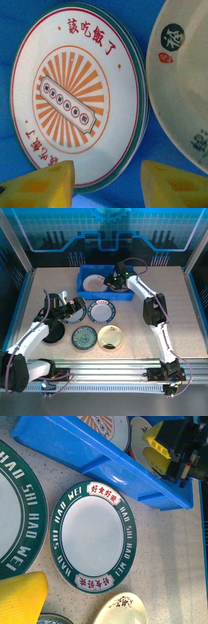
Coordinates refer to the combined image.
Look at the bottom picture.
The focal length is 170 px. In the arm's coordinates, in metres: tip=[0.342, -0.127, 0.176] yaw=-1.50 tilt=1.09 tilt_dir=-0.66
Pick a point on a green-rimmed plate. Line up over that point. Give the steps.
Green-rimmed plate: at (93, 537)
Spot straight below the gripper: (25, 570)
Gap right in the image ≈ 0.102 m
Gap up in the image ≈ 0.049 m
Image right, in the arm's axes = (cos(yaw), sin(yaw)) = (cos(-1.50), sin(-1.50)) = (0.071, -0.997)
Image up, in the arm's axes = (-sin(yaw), cos(yaw)) = (0.997, 0.071)
Move = gap right × image right + gap up × image up = 0.102 × (0.071, -0.997) + 0.049 × (0.997, 0.071) = (0.056, -0.098) m
Target = tip + move = (0.342, -0.127) + (0.056, -0.098) = (0.398, -0.225) m
Distance to move = √(0.056² + (-0.098)²) = 0.113 m
Lined up to begin with (within 0.02 m)? 0.113 ≥ 0.02, so no
